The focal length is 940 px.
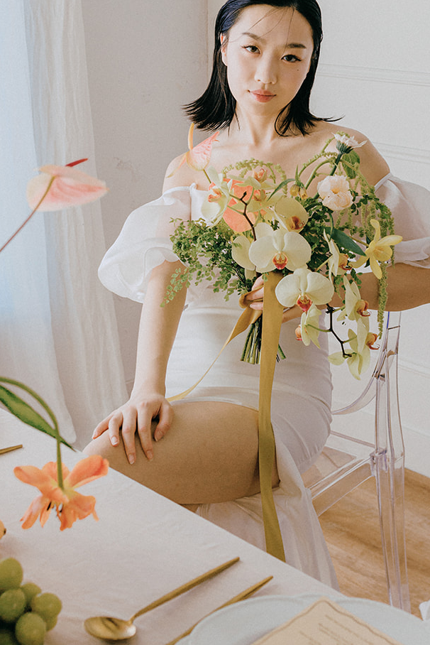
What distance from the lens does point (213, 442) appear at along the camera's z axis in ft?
5.33

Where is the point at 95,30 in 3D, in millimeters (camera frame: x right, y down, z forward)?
(-390, -953, 3000)

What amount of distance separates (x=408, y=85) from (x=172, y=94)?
938mm

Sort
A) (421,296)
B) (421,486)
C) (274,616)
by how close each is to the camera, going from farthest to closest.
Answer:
(421,486) > (421,296) > (274,616)

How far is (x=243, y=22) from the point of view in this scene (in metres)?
1.86

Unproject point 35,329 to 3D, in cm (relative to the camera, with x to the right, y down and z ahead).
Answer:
(-56, 2, 294)

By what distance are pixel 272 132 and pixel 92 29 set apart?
1.26 meters

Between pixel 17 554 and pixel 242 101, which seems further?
pixel 242 101

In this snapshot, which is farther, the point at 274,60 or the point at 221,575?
the point at 274,60

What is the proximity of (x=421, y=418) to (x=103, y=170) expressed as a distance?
1305 mm

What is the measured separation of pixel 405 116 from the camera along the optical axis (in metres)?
2.68

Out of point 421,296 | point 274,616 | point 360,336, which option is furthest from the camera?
point 421,296

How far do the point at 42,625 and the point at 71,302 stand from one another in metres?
2.15

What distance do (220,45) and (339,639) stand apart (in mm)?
1365

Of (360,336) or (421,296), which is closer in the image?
(360,336)

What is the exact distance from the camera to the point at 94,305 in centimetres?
303

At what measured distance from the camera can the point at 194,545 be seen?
1091 mm

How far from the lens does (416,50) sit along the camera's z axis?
8.52 ft

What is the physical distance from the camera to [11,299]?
9.50 ft

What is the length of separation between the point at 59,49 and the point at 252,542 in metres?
1.75

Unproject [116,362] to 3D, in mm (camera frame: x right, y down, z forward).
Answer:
(-323, 131, 3096)

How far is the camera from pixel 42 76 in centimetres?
281

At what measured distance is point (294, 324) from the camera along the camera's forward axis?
1.89m
